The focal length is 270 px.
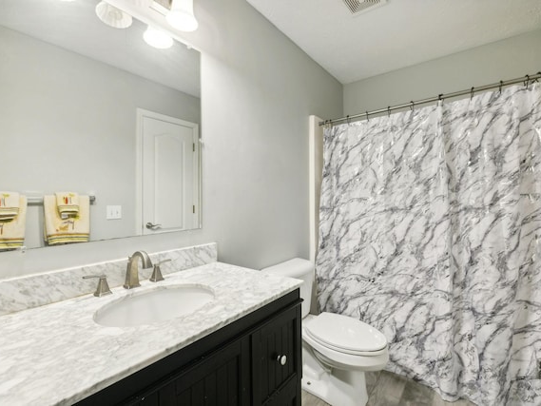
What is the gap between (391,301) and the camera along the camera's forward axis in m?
1.95

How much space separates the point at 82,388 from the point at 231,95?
4.79 feet

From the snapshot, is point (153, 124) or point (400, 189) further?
point (400, 189)

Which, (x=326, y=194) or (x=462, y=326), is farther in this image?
(x=326, y=194)

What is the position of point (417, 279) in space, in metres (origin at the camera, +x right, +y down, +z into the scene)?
(0.99, 0.51, 1.84)

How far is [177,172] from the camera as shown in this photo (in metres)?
1.32

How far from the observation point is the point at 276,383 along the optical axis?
1025mm

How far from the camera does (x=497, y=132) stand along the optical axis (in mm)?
1604

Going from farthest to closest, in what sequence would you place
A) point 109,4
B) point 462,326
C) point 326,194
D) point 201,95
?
point 326,194, point 462,326, point 201,95, point 109,4

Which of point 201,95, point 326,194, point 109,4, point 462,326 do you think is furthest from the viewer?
point 326,194

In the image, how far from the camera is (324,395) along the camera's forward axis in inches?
65.3

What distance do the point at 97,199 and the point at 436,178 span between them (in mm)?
1865

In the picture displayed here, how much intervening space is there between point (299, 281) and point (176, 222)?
65 centimetres

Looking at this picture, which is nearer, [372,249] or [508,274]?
[508,274]

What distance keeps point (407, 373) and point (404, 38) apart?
240cm

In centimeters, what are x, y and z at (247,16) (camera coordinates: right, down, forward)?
(-14, -116, 171)

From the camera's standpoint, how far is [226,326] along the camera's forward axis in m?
0.82

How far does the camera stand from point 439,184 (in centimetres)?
173

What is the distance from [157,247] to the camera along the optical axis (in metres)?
1.25

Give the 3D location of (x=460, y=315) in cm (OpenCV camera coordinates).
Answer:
(119, 70, 173)

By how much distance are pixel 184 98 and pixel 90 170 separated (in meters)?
0.58

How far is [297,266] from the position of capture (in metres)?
1.90

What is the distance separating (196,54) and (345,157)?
128cm
